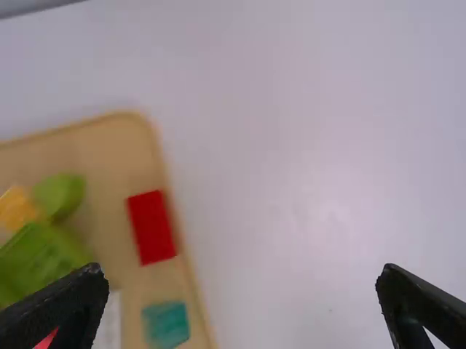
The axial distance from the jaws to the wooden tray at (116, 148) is 0.196 m.
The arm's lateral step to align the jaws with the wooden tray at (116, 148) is 0.123 m to the left.
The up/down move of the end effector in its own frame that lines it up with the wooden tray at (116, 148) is 0.026 m down.
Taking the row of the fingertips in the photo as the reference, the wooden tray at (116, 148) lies above it.
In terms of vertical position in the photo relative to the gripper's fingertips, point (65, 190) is further up.
